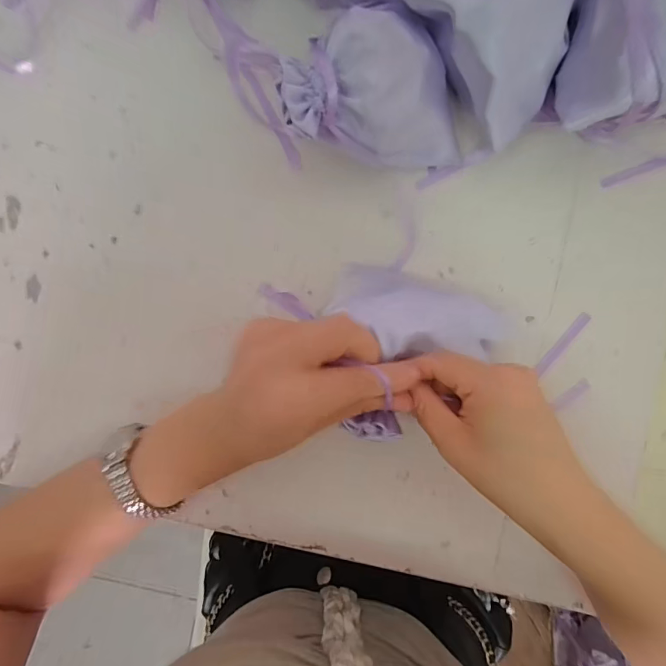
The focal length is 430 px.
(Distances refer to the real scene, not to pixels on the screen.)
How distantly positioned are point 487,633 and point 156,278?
1.488ft

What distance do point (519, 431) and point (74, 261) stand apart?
1.141 feet

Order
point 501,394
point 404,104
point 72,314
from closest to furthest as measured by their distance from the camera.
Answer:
1. point 501,394
2. point 404,104
3. point 72,314

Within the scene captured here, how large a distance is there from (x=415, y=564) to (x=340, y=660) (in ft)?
0.28

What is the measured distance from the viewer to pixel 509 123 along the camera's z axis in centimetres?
29.2

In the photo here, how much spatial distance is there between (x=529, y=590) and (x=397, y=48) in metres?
0.37

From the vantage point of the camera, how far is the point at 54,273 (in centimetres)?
36.0

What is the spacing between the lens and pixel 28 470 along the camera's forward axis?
340 millimetres

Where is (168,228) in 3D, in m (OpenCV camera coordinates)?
(-0.127, -0.080, 0.353)

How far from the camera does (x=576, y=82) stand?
0.929 feet

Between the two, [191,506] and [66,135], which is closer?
[191,506]

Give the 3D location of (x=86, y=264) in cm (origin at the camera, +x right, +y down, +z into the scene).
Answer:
(-19.0, -5.2, 35.5)

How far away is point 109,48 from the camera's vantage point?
1.204 feet

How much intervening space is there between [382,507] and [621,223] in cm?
26.8

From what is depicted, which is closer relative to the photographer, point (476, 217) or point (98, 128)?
point (476, 217)

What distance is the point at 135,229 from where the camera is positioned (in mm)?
354

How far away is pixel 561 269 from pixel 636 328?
6.7 centimetres

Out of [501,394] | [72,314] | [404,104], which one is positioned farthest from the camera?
[72,314]

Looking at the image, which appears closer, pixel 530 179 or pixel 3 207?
pixel 530 179

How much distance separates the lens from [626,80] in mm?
257

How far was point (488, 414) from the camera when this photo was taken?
0.703ft

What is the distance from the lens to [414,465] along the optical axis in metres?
0.30

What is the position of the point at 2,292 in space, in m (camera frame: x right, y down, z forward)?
(-0.254, -0.029, 0.356)
